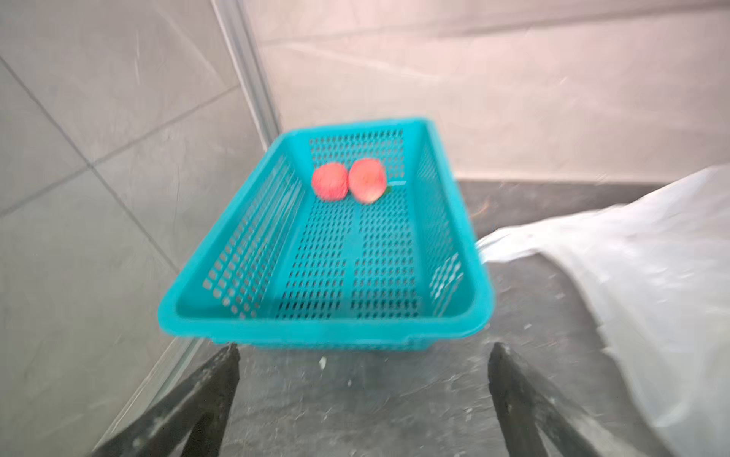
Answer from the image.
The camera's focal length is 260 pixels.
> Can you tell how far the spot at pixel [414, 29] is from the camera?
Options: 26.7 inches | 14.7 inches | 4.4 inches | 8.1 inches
14.7 inches
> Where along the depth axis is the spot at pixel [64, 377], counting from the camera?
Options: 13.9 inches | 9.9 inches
9.9 inches
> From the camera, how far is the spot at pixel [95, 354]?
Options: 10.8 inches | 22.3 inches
10.8 inches
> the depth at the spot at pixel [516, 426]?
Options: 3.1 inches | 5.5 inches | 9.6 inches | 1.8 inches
3.1 inches
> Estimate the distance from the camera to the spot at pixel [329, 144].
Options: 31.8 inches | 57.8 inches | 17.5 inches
17.5 inches
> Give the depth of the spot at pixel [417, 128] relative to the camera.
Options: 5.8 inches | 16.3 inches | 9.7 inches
16.3 inches
